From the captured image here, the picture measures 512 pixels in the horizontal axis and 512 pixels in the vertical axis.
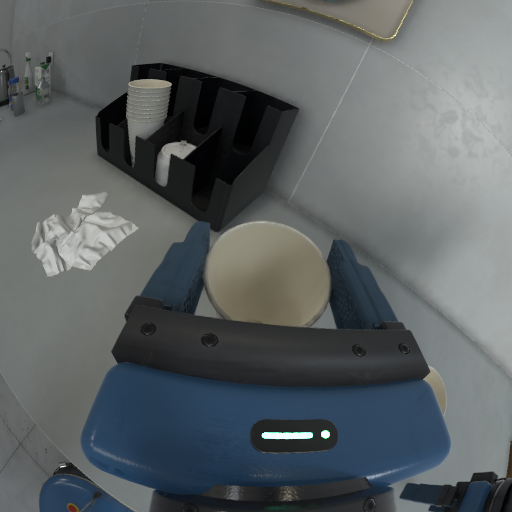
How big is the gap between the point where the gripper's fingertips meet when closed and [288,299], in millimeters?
67

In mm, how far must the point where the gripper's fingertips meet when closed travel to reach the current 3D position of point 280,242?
28

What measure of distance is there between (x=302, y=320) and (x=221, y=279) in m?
0.07

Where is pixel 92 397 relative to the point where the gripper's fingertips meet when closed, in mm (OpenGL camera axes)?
(-215, -183, -54)

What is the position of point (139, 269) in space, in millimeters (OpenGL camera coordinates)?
(-186, -22, -344)

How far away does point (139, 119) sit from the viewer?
36.9 centimetres

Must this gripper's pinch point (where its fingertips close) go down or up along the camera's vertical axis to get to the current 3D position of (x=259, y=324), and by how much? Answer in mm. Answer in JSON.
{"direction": "down", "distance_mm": 25}

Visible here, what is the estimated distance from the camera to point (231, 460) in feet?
0.11

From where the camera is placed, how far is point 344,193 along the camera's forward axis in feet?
1.61

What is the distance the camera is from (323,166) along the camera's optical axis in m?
0.48

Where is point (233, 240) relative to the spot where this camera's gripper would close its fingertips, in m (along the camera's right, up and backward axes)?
(-0.025, 0.007, -0.014)

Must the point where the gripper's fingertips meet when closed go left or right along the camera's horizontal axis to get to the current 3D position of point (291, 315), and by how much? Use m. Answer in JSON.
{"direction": "right", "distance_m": 0.022}

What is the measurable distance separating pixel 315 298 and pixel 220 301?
0.08 metres

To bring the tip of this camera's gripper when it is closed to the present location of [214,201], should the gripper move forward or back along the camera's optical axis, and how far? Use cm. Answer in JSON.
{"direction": "forward", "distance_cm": 24.1}

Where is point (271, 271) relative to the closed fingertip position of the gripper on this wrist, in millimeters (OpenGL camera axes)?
(4, -18, -47)

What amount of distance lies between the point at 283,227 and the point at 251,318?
123 mm

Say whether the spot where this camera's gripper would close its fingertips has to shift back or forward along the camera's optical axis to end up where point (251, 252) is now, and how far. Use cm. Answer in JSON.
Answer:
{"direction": "forward", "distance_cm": 3.3}

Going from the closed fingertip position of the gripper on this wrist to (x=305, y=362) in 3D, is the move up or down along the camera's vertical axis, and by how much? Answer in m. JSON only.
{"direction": "down", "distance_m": 0.033}

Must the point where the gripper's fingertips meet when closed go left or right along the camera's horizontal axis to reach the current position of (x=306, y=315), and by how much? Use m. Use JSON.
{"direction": "right", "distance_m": 0.027}

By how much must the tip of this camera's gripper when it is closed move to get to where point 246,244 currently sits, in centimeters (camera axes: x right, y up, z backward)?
(-1.6, 0.4, -2.5)
